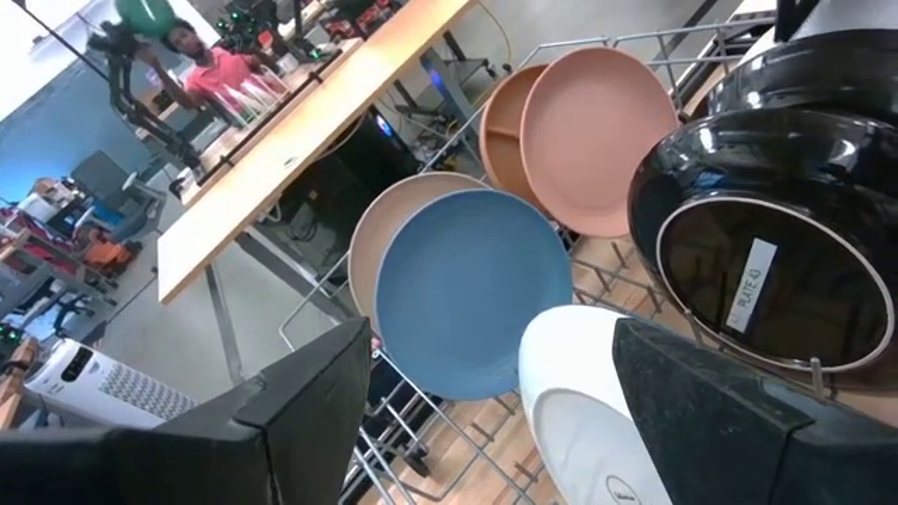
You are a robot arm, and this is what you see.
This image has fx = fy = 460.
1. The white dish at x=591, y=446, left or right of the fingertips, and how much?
0.069 metres right.
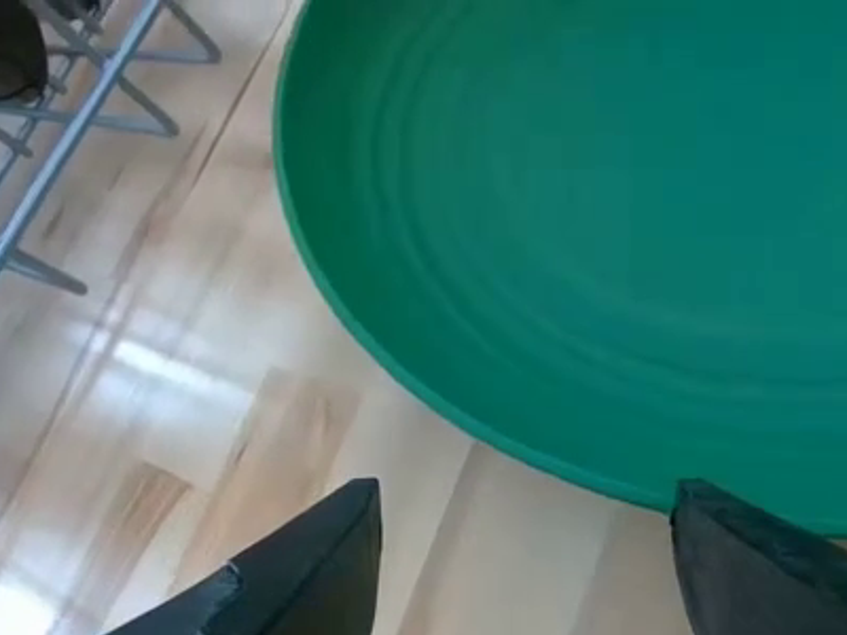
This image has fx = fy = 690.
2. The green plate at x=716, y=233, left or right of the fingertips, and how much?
0.056 metres right.
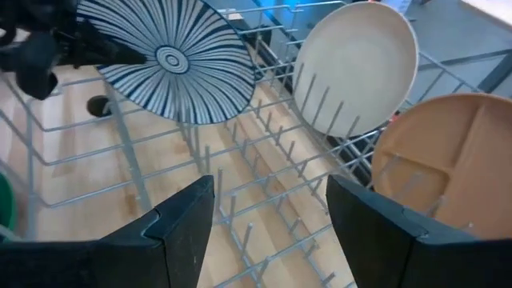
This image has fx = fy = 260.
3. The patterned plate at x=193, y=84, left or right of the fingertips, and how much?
0.095 metres left.
